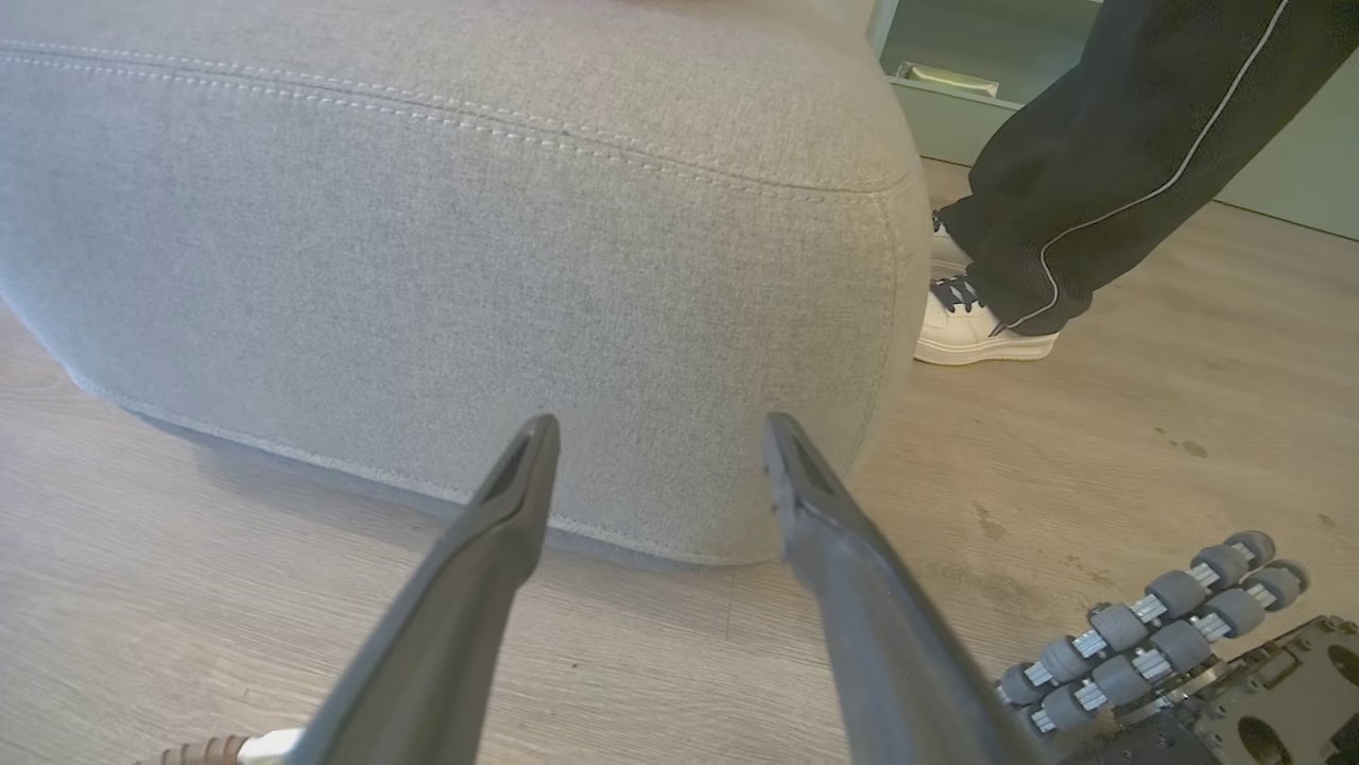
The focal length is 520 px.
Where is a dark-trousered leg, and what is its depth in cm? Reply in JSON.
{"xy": [1094, 160], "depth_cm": 53.3}
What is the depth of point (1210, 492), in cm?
58.9
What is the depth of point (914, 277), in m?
0.227
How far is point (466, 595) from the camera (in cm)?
6.8
